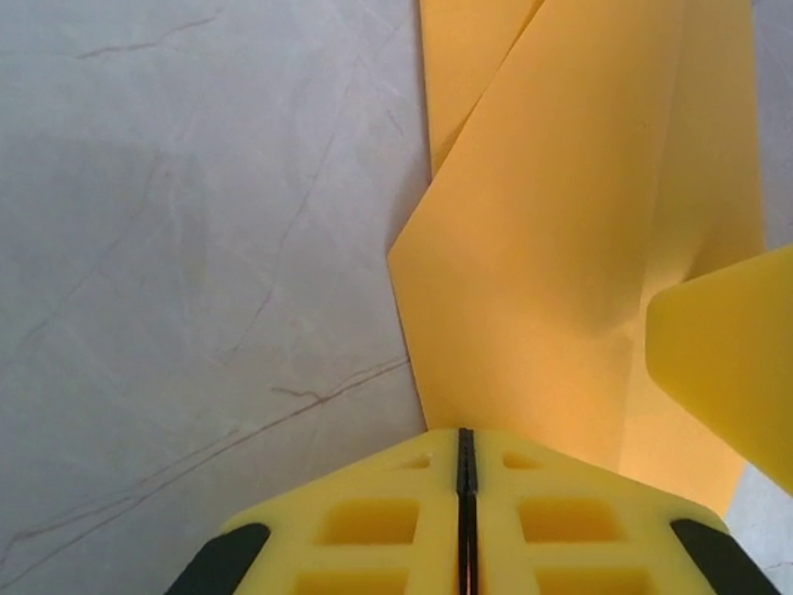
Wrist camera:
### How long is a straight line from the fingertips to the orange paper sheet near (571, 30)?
approx 0.077m

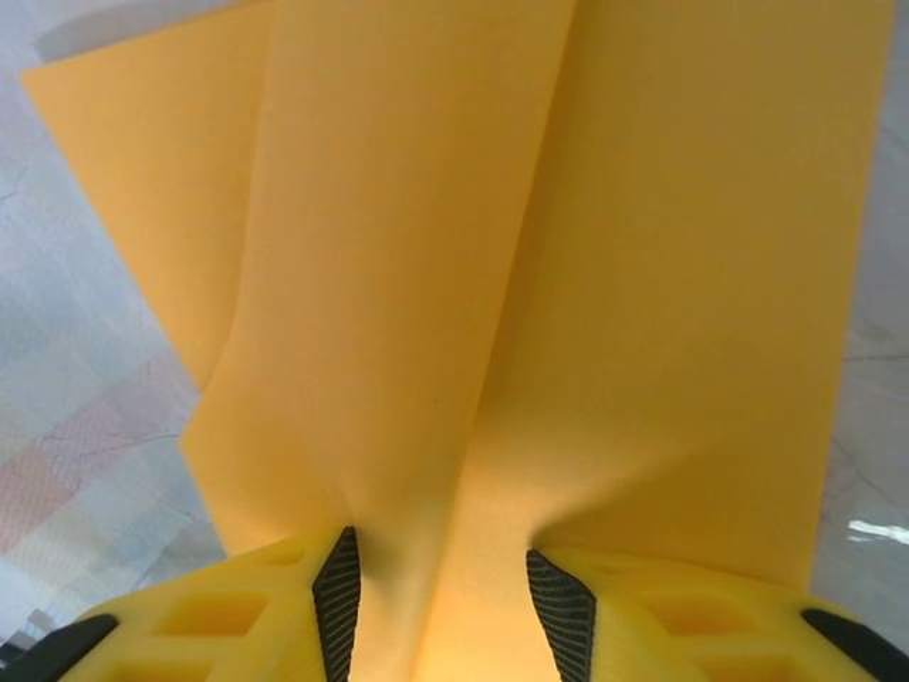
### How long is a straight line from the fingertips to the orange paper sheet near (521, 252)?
approx 0.056m

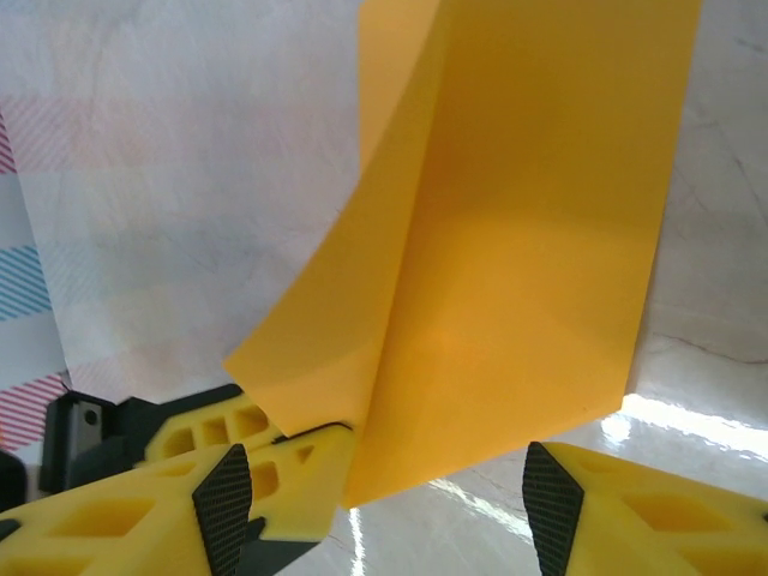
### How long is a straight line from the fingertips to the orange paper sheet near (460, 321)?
approx 0.063m

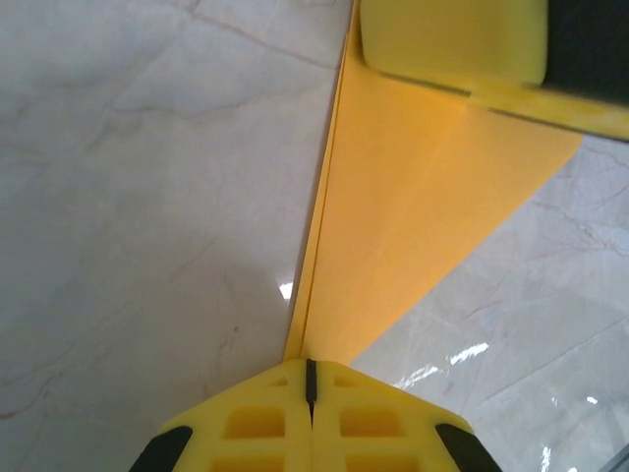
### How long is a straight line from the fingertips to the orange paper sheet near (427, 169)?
approx 0.062m

